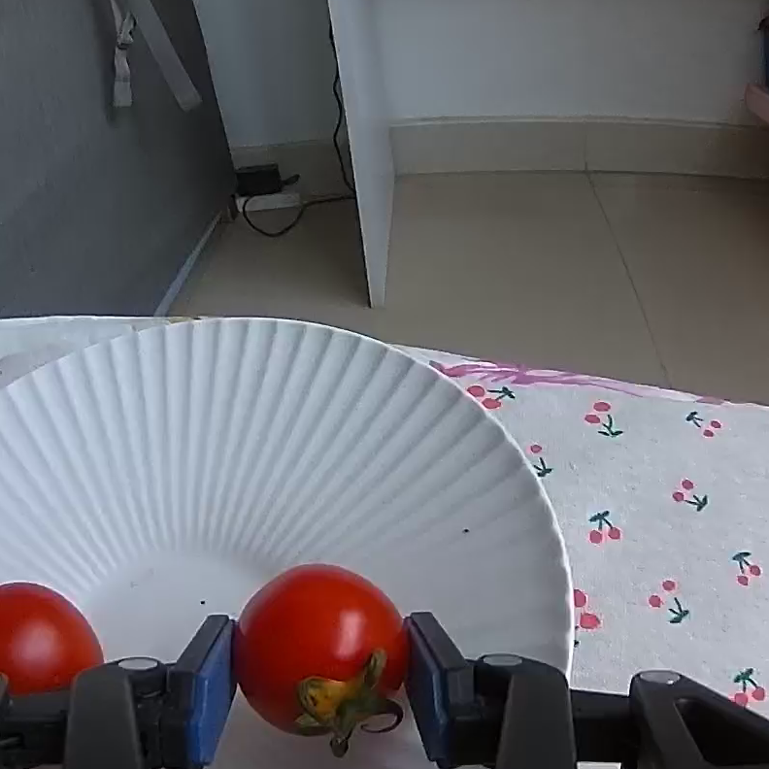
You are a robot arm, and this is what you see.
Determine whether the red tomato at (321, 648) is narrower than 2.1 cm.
No.

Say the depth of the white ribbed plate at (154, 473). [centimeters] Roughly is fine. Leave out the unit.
23

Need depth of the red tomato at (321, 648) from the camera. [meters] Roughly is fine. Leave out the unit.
0.13

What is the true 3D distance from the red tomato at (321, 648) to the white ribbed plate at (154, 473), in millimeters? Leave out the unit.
119

